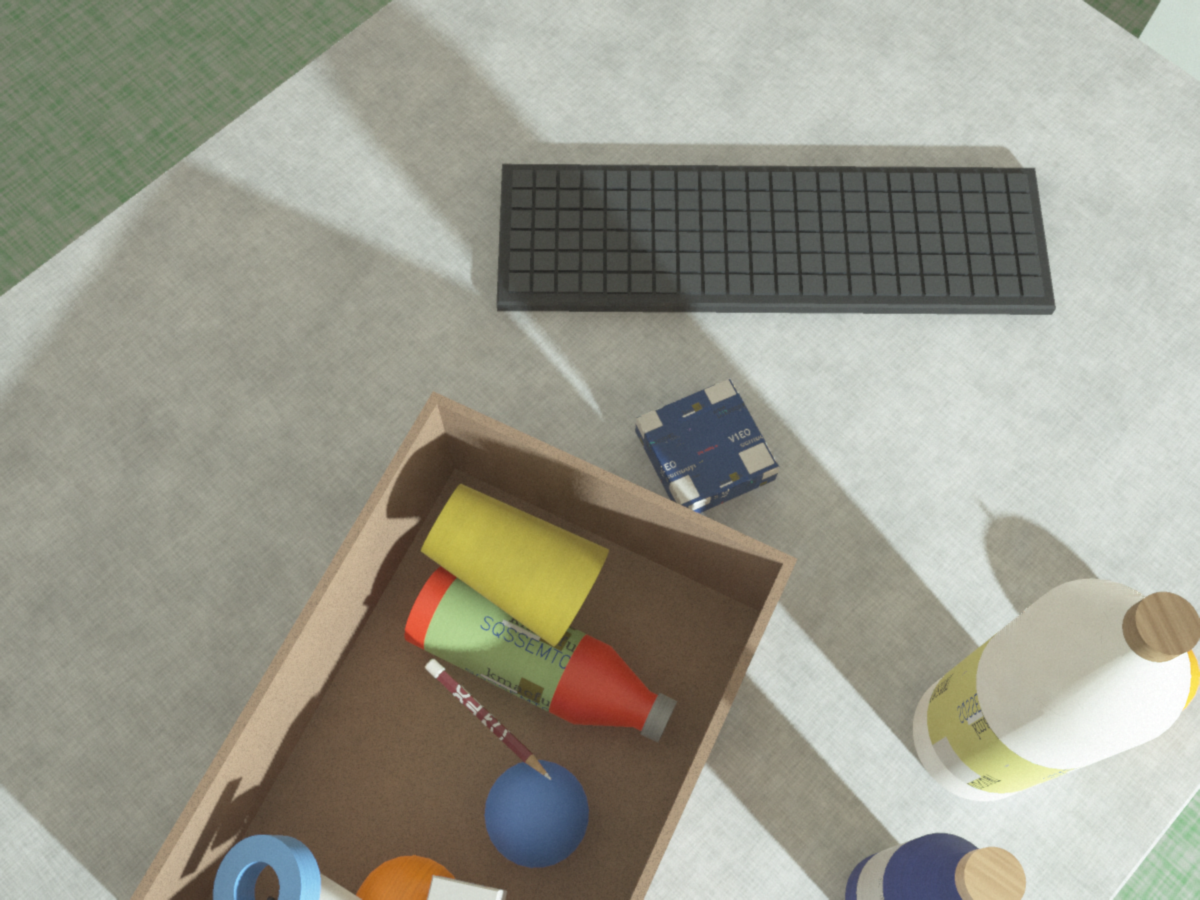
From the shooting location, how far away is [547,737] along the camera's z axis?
0.862m

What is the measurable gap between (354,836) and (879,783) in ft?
1.161

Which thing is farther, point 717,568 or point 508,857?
point 717,568

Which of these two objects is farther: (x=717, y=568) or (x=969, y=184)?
(x=969, y=184)

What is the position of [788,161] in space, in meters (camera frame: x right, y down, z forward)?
(0.156, -0.238, 1.042)

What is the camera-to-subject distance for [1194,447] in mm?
949

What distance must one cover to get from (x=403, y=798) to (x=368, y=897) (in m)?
0.094

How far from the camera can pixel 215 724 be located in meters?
0.867

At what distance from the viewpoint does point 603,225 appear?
1002mm

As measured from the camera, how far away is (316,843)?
2.741 ft

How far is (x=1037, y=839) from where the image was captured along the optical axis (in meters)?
0.842

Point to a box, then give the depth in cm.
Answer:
(706,448), 91.6 cm

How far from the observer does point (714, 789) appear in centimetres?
85.3

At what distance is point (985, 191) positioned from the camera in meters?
1.015

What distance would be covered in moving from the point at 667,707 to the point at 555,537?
0.453 feet

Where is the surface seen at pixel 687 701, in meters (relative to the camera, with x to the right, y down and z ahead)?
(0.060, 0.174, 0.872)

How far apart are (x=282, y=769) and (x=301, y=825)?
0.040m

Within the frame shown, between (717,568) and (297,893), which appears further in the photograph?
(717,568)

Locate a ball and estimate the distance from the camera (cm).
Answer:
(536, 814), 77.9 cm
